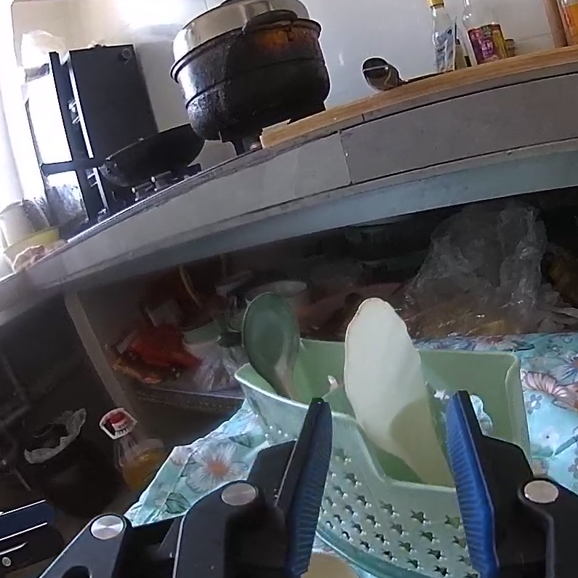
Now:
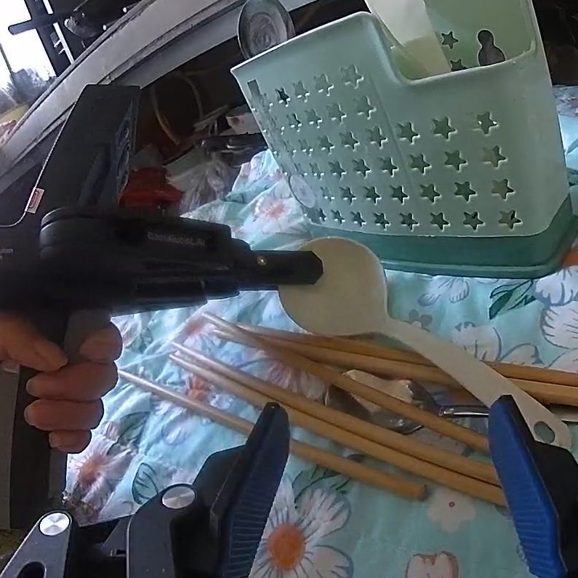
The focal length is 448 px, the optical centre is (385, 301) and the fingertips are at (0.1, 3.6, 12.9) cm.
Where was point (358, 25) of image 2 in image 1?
[345, 425]
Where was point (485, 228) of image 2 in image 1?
out of view
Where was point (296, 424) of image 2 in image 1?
out of view
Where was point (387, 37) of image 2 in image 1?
[371, 443]
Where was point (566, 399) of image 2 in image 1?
out of view
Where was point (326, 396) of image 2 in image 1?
out of view
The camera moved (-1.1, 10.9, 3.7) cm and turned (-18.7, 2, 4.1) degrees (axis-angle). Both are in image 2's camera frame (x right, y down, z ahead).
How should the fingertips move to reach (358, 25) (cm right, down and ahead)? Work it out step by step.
Same point in image 1: (345, 425)
Lens distortion: too large to triangulate
Depth by eye ≈ 16.3 cm
Right of the camera ≈ -1.1 cm
Down from the camera ≈ -11.6 cm
From the fingertips = (right, down, depth) − fingertips = (-1.1, -11.6, 16.3) − (0.1, 3.6, 12.9) = (-1.2, -15.2, 3.4) cm
If I closed now, would that point be between the fingertips? no
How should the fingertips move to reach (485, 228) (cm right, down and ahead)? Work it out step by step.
Same point in image 1: out of view, so can't triangulate
Depth by eye ≈ 21.3 cm
Right of the camera = (x − centre x) × depth / focal length = (485 − 385) × 21.3 / 448 = 4.8 cm
Down from the camera = (y − centre y) × depth / focal length = (228 − 301) × 21.3 / 448 = -3.5 cm
From the fingertips = (right, down, depth) − fingertips = (4.8, -3.5, 21.3) − (0.1, 3.6, 12.9) = (4.7, -7.1, 8.4) cm
If I closed now, would that point be between the fingertips? no
